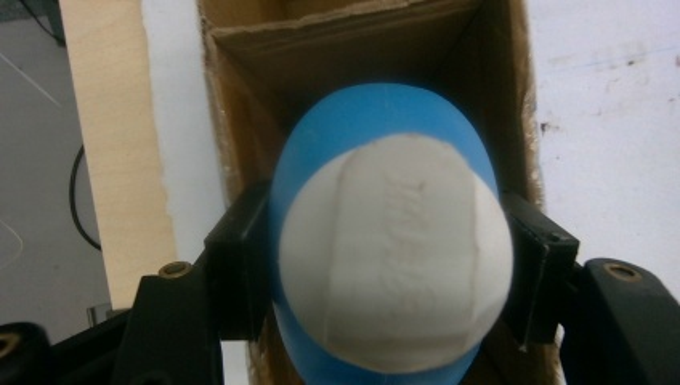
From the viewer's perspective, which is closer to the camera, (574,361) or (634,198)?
(574,361)

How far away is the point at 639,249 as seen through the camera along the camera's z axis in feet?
0.832

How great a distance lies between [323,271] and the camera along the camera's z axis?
6.6 centimetres

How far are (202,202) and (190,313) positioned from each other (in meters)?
0.246

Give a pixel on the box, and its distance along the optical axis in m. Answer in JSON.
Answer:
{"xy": [241, 97], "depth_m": 0.129}

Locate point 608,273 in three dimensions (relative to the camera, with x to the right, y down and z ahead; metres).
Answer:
(0.054, 0.016, 0.069)

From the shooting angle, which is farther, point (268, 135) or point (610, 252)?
point (610, 252)

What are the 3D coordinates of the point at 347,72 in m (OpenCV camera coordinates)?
(0.004, -0.056, 0.163)

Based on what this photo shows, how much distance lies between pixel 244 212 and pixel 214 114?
4.5 centimetres

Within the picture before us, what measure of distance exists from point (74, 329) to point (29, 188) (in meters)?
0.444

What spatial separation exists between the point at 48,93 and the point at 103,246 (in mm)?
1007

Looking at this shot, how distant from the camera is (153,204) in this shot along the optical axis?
30.5cm

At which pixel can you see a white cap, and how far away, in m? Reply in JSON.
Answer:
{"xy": [390, 257], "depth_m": 0.064}

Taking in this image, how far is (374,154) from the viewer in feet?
0.226

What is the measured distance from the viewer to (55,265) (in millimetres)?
1030

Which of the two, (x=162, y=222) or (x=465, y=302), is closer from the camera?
(x=465, y=302)

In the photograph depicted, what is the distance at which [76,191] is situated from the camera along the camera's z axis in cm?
101.4

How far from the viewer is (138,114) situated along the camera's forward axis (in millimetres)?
304

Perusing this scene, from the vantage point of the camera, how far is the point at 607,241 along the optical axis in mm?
255
